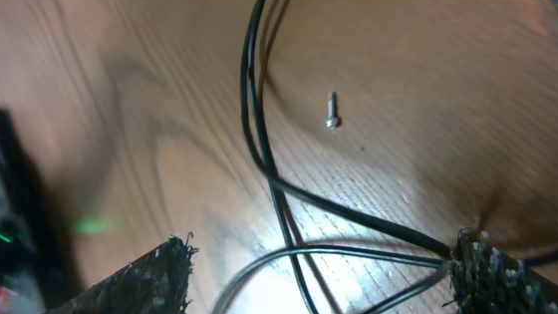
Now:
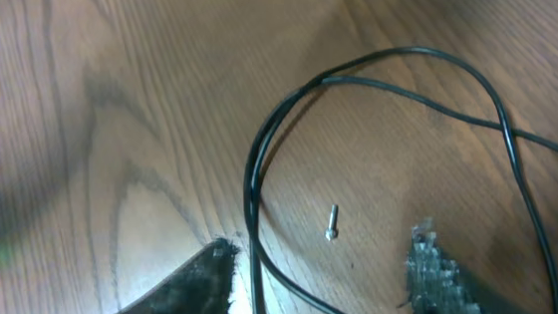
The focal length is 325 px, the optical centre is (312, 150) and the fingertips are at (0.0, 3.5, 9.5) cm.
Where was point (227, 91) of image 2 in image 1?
[209, 17]
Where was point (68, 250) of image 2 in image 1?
[130, 203]
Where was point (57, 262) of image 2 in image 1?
[126, 215]
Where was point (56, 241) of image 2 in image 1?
[121, 199]
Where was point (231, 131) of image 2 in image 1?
[222, 54]
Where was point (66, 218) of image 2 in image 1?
[121, 179]
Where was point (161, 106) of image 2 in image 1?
[161, 57]
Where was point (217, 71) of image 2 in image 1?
[196, 2]
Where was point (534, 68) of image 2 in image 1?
out of view
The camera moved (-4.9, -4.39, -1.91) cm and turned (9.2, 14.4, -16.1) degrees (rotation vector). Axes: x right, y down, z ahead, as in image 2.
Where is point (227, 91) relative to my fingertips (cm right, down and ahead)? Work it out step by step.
Match in image 1: (209, 17)
Lens distortion: small
With the camera's turn undone = (209, 17) rotated by (-9.2, -14.4, 16.1) degrees = (158, 29)
Parallax in x = 158 - 227 = -69 px
Pixels from centre = 158 - 312 = -154 px
Depth = (focal length * move right - pixels from centre * move ahead) / parallax = (325 * (-4.9) - (-154) * (-1.91)) / (-69) = (-1592.5 - 294.14) / (-69) = -1886.64 / (-69) = 27.3 cm
Right of the camera = (x - centre x) * depth / focal length = (227 - 312) * 27.3 / 325 = -7.1 cm
Down from the camera = (y - centre y) * depth / focal length = (91 - 150) * 27.3 / 325 = -5.0 cm
Offset = (right, down, depth) - fingertips = (-7.1, -5.0, 27.3) - (0.0, 3.5, 9.5) = (-7.1, -8.5, 17.8) cm
Between the fingers? no
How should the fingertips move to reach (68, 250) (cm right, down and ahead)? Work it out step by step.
Match in image 1: (130, 203)
Lens distortion: small
With the camera's turn undone = (130, 203) rotated by (-9.2, -14.4, 16.1) degrees = (-24, 195)
Parallax in x = -24 - 68 = -92 px
Pixels from centre = -24 - 312 = -336 px
Depth = (focal length * move right - pixels from centre * move ahead) / parallax = (325 * (-4.9) - (-336) * (-1.91)) / (-92) = (-1592.5 - 641.76) / (-92) = -2234.26 / (-92) = 24.3 cm
Right of the camera: about -18.6 cm
Down from the camera: about 7.6 cm
Offset = (right, down, depth) - fingertips = (-18.6, 7.6, 24.3) - (0.0, 3.5, 9.5) = (-18.6, 4.1, 14.8) cm
Between the fingers? no
